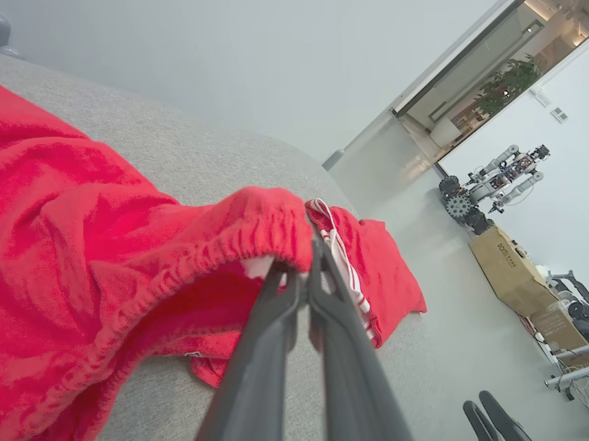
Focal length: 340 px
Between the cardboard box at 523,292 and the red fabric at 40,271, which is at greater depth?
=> The cardboard box is the more distant one.
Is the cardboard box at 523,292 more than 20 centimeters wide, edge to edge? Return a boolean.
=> True
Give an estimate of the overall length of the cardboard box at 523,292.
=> It measures roughly 26.0 inches.
